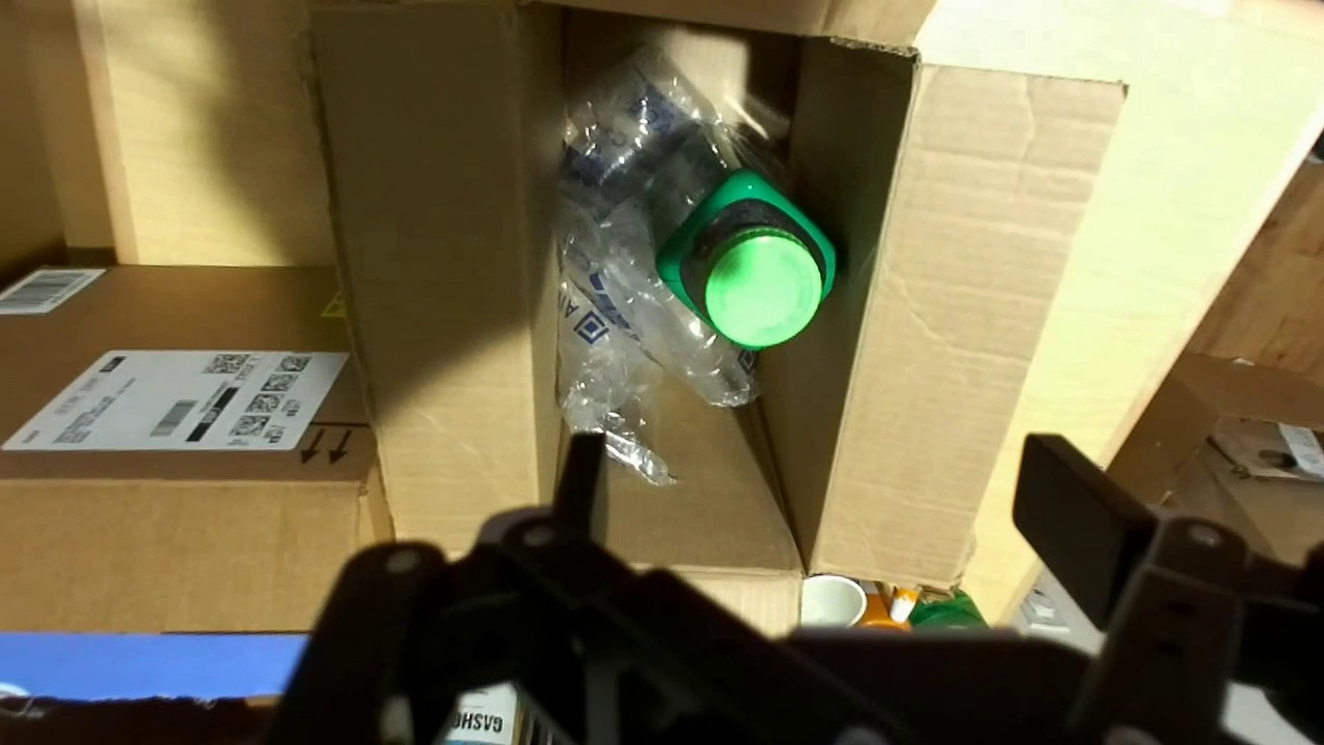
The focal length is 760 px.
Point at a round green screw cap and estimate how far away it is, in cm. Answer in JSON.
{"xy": [765, 280], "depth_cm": 36.8}
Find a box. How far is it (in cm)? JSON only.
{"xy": [162, 541], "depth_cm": 36.8}
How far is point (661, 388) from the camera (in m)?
0.527
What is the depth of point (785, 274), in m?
0.367
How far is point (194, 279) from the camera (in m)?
0.586
